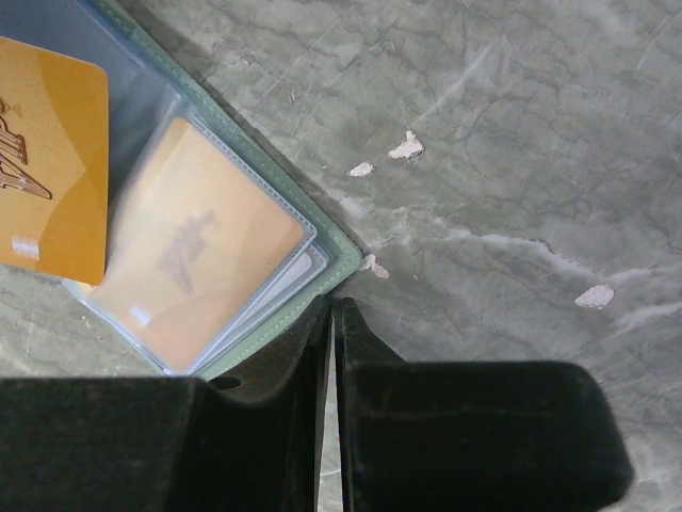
side offset from the jaws to the tan-brown credit card located at [53, 93]: Left: 7.7cm
the tan-brown credit card located at [53, 93] offset from fingertips along pointing direction: 2.2cm
